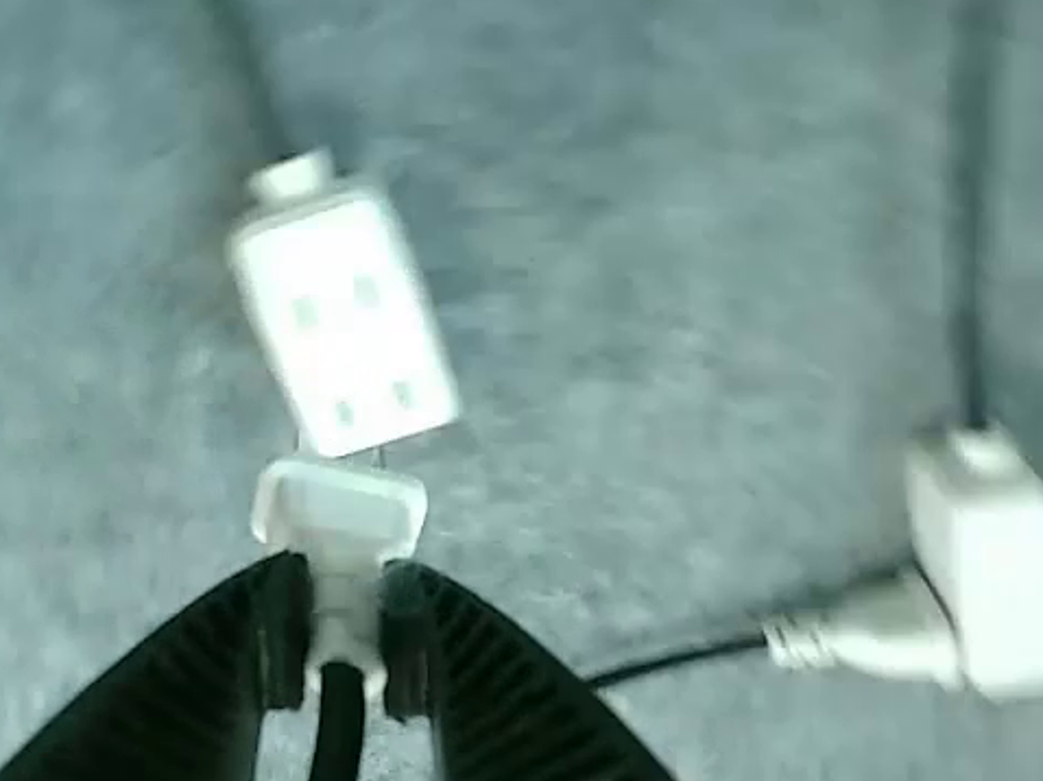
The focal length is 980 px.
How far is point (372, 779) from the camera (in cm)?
24.7
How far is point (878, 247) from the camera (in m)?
0.202
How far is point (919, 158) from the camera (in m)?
0.196
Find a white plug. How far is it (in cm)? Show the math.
Location: (337, 306)
Opposite edges: (284, 164), (390, 441)
Apparent size = sqrt((390 - 284)^2 + (441 - 164)^2) = 297 px
Actual size ≈ 5.6 cm
Depth = focal length * actual size / apparent size = 980 * 5.6 / 297 = 18.5 cm
